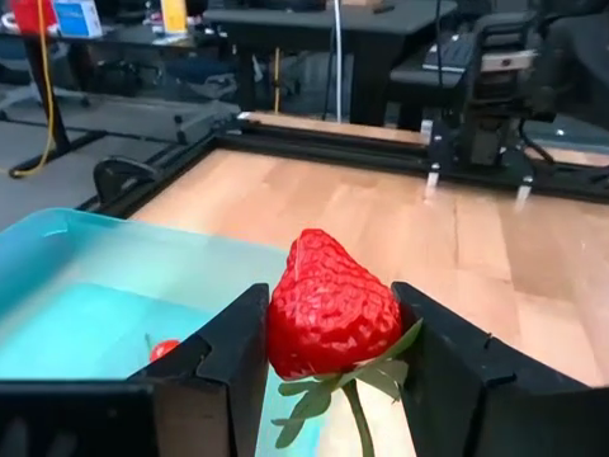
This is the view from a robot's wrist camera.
How long would a straight line from the red strawberry @ 330,316 to pixel 282,335 be? (in centimeters) A rough figure will do.
1 centimetre
What's the distance from my viewpoint to the red strawberry @ 330,316?
[A] 23 centimetres
[B] 8 centimetres
[C] 14 centimetres
[B]
Depth of pixel 197,139 from the viewer?
[A] 58 centimetres
[B] 35 centimetres
[C] 161 centimetres
[D] 97 centimetres
[A]
I want to know how far pixel 387,92 is from the camera.
[A] 38 centimetres
[B] 82 centimetres
[C] 179 centimetres
[B]
camera to pixel 272,418 distance pls
[A] 38 centimetres
[B] 25 centimetres
[C] 10 centimetres
[D] 16 centimetres
[B]
Depth to pixel 353,218, please.
[A] 45 centimetres
[B] 21 centimetres
[A]
